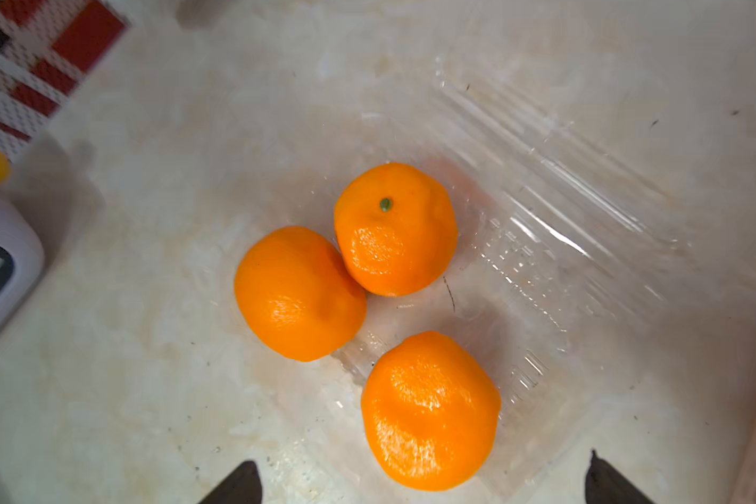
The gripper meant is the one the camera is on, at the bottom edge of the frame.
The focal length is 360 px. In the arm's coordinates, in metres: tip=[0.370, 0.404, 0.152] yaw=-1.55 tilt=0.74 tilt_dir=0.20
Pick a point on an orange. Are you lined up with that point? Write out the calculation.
Orange: pixel (430, 401)
Going straight down, the gripper lands at: (445, 441)
Error right in the picture ≈ -0.008 m
Error up in the picture ≈ 0.018 m
Picture right, in the arm's axes = (cos(yaw), sin(yaw)) = (cos(-1.55), sin(-1.55)) = (0.021, -1.000)
Picture up, in the arm's axes = (-sin(yaw), cos(yaw)) = (1.000, 0.021)
Move = error right × picture right + error up × picture up = -0.008 × (0.021, -1.000) + 0.018 × (1.000, 0.021) = (0.018, 0.008) m
Target = tip + move = (0.370, 0.404) + (0.018, 0.008) = (0.388, 0.412) m
Length of the move = √(0.018² + 0.008²) = 0.01970 m
Lined up (within 0.02 m)? 0.01970 < 0.02, so yes
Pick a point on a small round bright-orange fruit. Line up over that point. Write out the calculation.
Small round bright-orange fruit: pixel (302, 305)
Going straight down, the gripper lands at: (445, 441)
Error right in the picture ≈ -0.078 m
Error up in the picture ≈ 0.064 m
Picture right, in the arm's axes = (cos(yaw), sin(yaw)) = (cos(-1.55), sin(-1.55)) = (0.021, -1.000)
Picture up, in the arm's axes = (-sin(yaw), cos(yaw)) = (1.000, 0.021)
Move = error right × picture right + error up × picture up = -0.078 × (0.021, -1.000) + 0.064 × (1.000, 0.021) = (0.062, 0.079) m
Target = tip + move = (0.370, 0.404) + (0.062, 0.079) = (0.432, 0.483) m
Length of the move = √(0.062² + 0.079²) = 0.100 m
Lined up before moving (within 0.02 m)? 0.100 ≥ 0.02, so no
